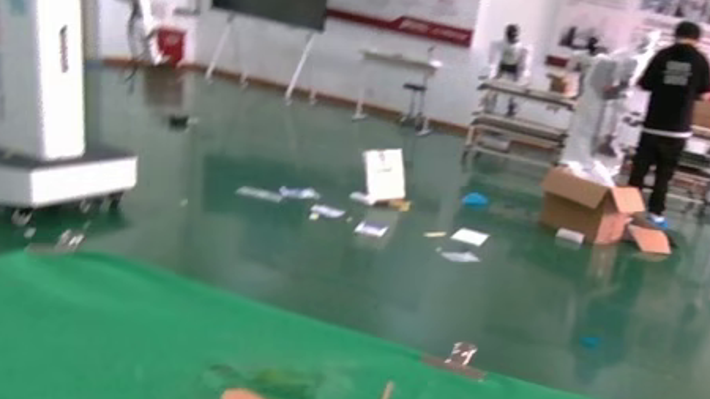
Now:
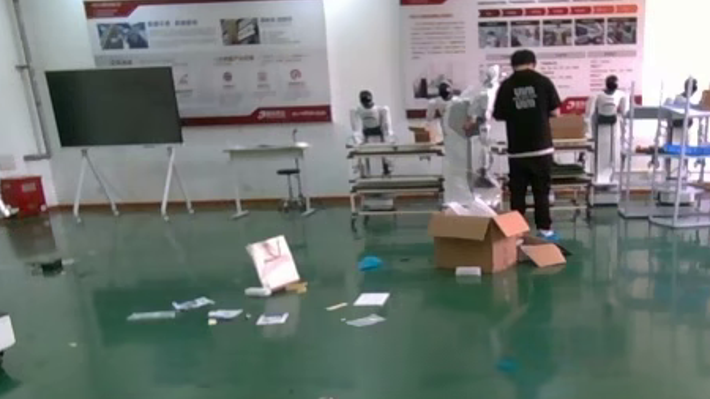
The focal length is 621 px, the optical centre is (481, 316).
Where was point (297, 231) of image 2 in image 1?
[407, 148]
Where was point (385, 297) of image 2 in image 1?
[484, 238]
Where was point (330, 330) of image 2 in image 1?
[422, 255]
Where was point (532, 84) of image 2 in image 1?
[690, 61]
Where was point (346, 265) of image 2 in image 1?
[445, 194]
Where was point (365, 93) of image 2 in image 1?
[512, 28]
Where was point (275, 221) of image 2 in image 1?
[388, 133]
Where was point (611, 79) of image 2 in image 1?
out of view
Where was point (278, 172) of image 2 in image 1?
[405, 85]
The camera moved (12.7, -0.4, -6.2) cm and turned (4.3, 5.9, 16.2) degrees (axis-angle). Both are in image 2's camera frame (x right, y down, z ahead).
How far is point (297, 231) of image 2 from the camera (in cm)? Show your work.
Same point in image 1: (407, 148)
Lens distortion: small
Without the rotation = (407, 148) rotated by (-4.3, -5.9, -16.2) degrees = (306, 230)
Disparity in x = 306 - 297 = 9 px, too small to triangulate
Estimated depth: about 638.2 cm
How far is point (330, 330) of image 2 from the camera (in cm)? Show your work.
Same point in image 1: (422, 255)
Lens distortion: small
Without the rotation = (422, 255) rotated by (-4.3, -5.9, -16.2) degrees = (349, 329)
Disparity in x = 349 - 330 = 19 px
Pixels from centre = 349 - 481 = -132 px
Depth = (focal length * move right - pixels from centre * move ahead) / disparity = (621 * 12.7 - (-132) * (-6.2)) / 19 = (7886.7 - 818.4) / 19 = 7068.3 / 19 = 372.0 cm
